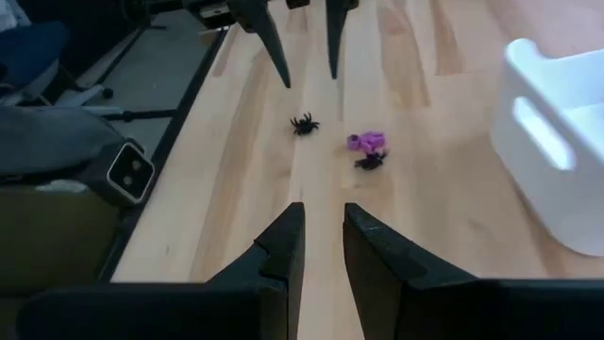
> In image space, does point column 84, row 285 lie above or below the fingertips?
Below.
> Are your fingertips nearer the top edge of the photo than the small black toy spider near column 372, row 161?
No.
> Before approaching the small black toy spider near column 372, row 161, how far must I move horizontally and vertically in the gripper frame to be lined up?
Right 2.0 inches / down 1.3 inches.
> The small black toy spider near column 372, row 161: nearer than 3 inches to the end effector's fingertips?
No.
